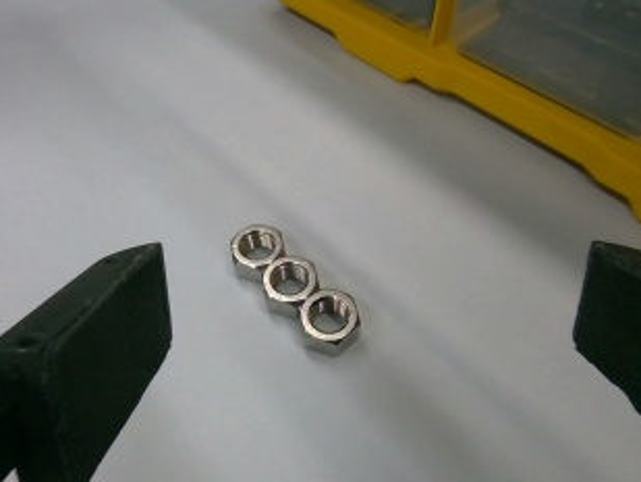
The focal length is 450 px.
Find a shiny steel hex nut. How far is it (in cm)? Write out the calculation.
Location: (291, 271)
Edge pixels: (291, 258), (291, 316)
Size in the image = 316 - 258 = 58 px
True size ≈ 2.3 cm
Distance = focal length · true size / size in the image = 450 · 2.3 / 58 = 17.8 cm
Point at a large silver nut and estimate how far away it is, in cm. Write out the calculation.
Location: (330, 302)
Edge pixels: (330, 289), (330, 354)
Size in the image = 354 - 289 = 65 px
True size ≈ 2.3 cm
Distance = focal length · true size / size in the image = 450 · 2.3 / 65 = 15.9 cm
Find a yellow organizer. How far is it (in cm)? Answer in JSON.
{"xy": [621, 69], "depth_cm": 18.4}
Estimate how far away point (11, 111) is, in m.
0.247
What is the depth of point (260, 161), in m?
0.223
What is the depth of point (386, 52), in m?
0.255
